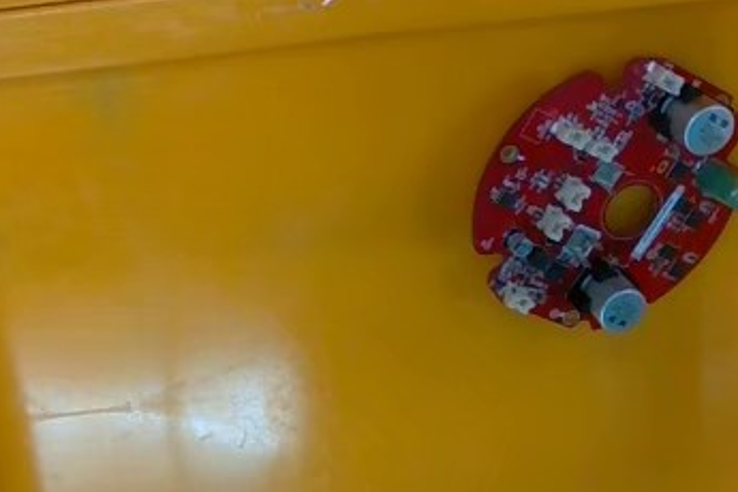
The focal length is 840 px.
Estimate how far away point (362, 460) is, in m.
0.307
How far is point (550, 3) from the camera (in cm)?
18.7
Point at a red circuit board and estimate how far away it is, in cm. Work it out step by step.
Position in the image: (619, 137)
Endpoints: (535, 313), (682, 69)
Apparent size = √((682 − 535)² + (313 − 69)²) = 285 px
Real size ≈ 9.0 cm
Distance from the camera = focal length × real size ÷ apparent size = 840 × 9.0 ÷ 285 = 26.5 cm
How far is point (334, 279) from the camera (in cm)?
28.0
